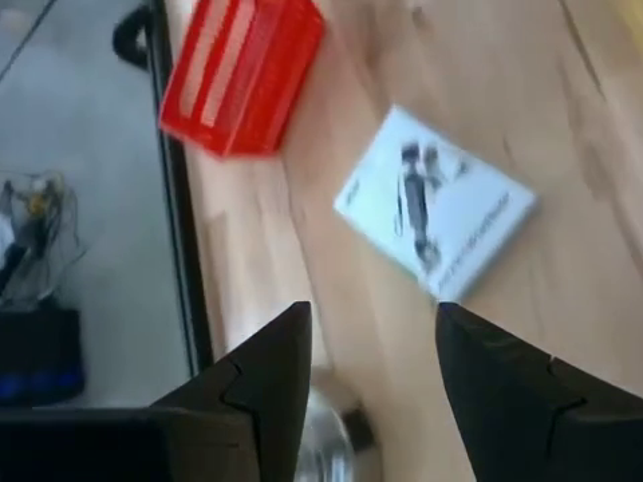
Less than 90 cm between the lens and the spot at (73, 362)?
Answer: no
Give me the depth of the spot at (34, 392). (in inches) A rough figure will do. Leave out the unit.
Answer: 85
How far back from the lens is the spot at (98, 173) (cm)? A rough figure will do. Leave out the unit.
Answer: 233
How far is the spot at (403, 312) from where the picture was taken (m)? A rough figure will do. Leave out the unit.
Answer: 0.29
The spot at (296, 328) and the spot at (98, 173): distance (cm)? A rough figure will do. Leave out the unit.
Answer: 256
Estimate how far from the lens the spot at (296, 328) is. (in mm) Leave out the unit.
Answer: 88
